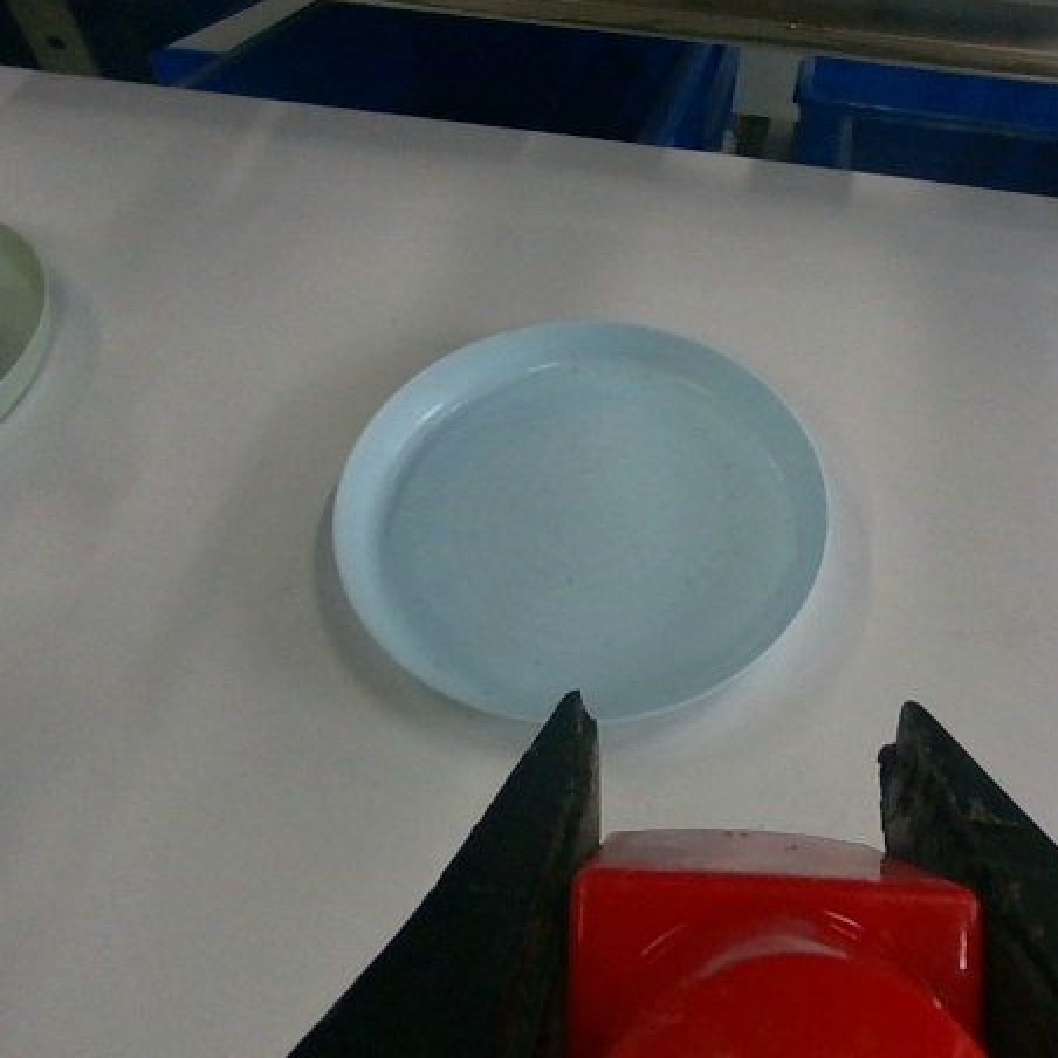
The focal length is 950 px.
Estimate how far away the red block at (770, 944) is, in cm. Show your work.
Real size ≈ 3.2 cm
Edge pixels: (572, 944), (979, 944)
Apparent size = 979 - 572 = 407 px
Distance = focal length × real size / apparent size = 950 × 3.2 / 407 = 7.5 cm
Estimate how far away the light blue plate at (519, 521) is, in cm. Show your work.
Real size ≈ 18.1 cm
Edge pixels: (335, 521), (825, 521)
Apparent size = 825 - 335 = 490 px
Distance = focal length × real size / apparent size = 950 × 18.1 / 490 = 35.1 cm
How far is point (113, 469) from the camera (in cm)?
37.7
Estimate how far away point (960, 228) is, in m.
0.48
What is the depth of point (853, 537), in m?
0.37
